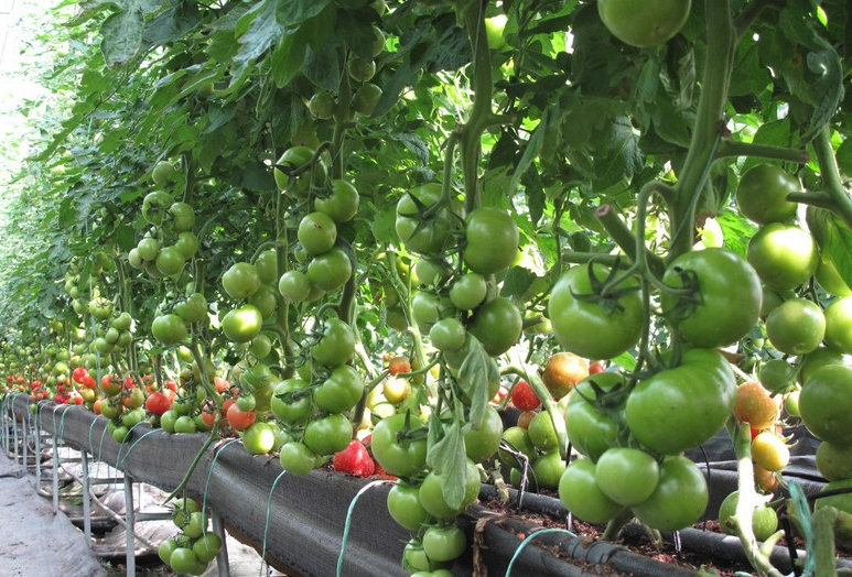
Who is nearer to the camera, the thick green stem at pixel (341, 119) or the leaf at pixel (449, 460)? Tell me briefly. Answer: Looks like the leaf.
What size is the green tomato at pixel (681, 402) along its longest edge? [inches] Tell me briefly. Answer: I'd say 3.2 inches.
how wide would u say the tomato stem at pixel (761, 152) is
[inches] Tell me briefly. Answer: Around 0.4 inches, I'd say.
